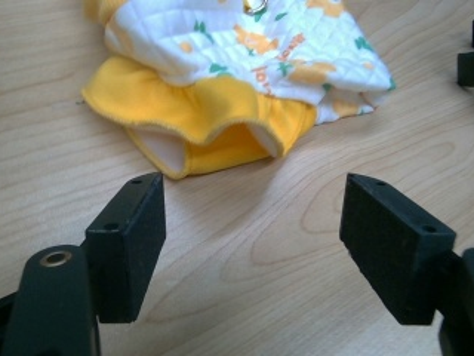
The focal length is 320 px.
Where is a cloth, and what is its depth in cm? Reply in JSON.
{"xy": [218, 82], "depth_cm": 13.0}
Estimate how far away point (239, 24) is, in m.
0.193
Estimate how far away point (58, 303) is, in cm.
5.4
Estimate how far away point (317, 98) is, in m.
0.168
